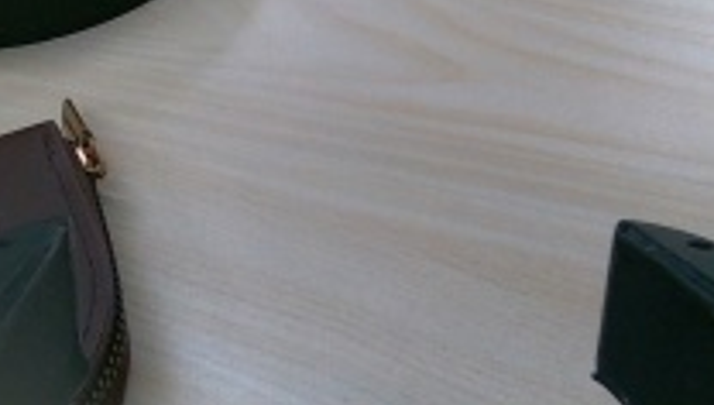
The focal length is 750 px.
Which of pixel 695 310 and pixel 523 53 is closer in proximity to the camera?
pixel 695 310

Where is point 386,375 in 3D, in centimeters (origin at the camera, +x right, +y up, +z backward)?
(0.6, -3.5, -15.2)

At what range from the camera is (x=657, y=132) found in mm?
187

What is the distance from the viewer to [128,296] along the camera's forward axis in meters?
0.166

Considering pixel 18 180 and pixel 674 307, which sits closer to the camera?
pixel 674 307

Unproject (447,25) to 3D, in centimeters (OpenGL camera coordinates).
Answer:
(2.5, 5.0, -21.5)

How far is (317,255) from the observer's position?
0.171 metres

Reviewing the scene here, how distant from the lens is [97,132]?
19.8 centimetres

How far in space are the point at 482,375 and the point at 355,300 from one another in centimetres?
3.1

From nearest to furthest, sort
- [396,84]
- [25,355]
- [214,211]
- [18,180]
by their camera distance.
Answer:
[25,355], [18,180], [214,211], [396,84]

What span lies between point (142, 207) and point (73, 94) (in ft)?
0.164

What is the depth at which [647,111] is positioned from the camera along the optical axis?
19.1cm

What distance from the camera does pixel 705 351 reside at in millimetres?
82

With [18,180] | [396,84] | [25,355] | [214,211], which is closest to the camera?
[25,355]

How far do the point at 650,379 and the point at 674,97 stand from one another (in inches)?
4.72

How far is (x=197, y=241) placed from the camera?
0.573ft

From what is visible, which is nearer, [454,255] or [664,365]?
[664,365]

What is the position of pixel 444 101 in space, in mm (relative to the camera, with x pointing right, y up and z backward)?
(22, 26, -197)

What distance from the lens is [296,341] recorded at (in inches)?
6.22

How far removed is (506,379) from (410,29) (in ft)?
0.349

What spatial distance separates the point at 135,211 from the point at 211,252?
0.080 feet

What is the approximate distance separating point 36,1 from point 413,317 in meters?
0.144

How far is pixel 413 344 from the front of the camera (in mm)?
156
